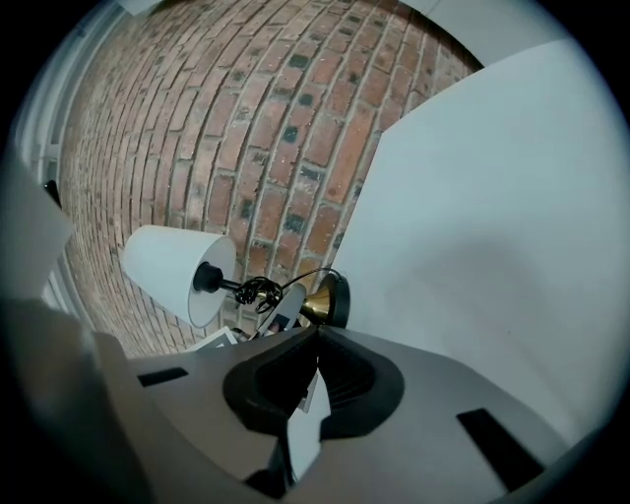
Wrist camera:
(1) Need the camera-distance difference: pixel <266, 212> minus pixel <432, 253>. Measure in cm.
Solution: With pixel <432, 253> set to zero depth, pixel <266, 212> sits at 19.6 centimeters.
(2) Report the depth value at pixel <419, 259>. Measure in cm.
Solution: The depth of pixel <419, 259> is 11.8 centimeters.
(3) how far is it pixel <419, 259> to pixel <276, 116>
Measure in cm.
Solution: The distance separating pixel <419, 259> and pixel <276, 116> is roughly 35.4 centimeters.
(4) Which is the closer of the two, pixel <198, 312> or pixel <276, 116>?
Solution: Out of pixel <198, 312> and pixel <276, 116>, closest to the camera is pixel <198, 312>.
